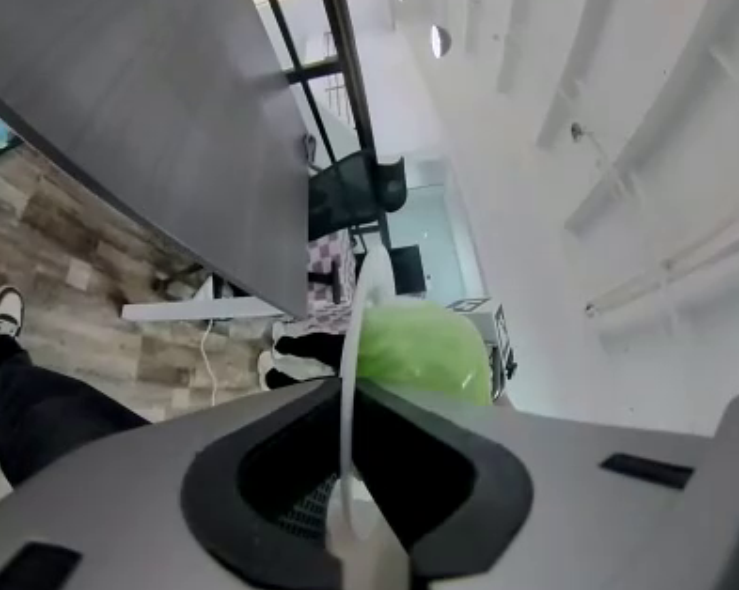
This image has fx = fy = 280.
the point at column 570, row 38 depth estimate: 2.10 metres
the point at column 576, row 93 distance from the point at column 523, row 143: 1.33 metres
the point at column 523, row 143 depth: 3.84 metres
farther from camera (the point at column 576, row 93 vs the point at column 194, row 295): The point at column 576, row 93
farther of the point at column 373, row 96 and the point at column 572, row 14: The point at column 373, row 96
